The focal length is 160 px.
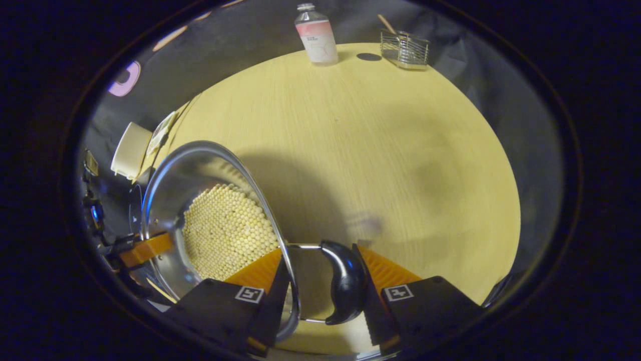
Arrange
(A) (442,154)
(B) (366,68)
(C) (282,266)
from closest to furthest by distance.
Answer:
1. (C) (282,266)
2. (A) (442,154)
3. (B) (366,68)

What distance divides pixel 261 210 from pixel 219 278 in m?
0.14

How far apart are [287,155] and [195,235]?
0.20 m

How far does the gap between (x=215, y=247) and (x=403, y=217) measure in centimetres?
23.7

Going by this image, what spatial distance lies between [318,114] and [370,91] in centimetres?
9.4

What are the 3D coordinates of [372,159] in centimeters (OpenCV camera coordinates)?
(5.5, -3.1, 16.4)

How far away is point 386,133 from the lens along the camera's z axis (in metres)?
0.17

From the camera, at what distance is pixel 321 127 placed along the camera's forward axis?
7.44 inches

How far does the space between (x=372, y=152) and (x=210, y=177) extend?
0.21 meters

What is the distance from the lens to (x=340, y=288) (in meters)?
0.09

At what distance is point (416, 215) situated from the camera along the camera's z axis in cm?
13.8

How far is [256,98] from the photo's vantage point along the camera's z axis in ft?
0.79

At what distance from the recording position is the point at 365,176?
160mm

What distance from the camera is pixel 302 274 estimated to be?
144 millimetres

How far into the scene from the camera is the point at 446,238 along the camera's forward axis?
0.12 metres

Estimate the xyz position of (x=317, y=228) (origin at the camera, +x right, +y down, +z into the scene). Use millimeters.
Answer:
(-4, 50, 155)

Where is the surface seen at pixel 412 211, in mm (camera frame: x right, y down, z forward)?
(91, 31, 140)

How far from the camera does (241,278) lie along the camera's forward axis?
0.08 meters

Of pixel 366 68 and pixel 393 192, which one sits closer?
pixel 393 192

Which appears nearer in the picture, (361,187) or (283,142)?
(361,187)

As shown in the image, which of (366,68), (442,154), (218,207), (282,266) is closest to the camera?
(282,266)

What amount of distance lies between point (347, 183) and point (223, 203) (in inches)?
6.35

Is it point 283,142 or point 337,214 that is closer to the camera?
point 337,214
